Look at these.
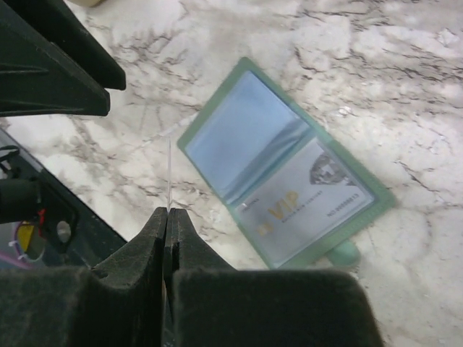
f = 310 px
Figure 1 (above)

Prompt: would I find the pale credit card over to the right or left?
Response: right

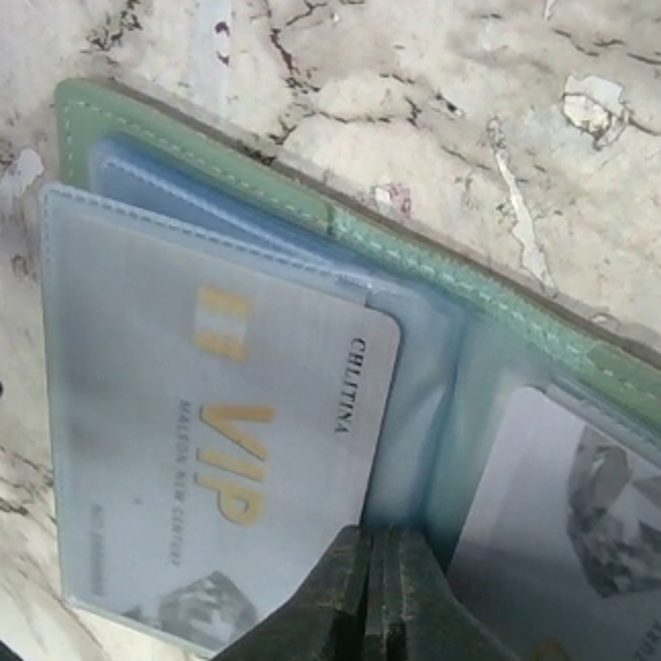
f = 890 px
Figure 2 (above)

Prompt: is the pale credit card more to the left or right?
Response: left

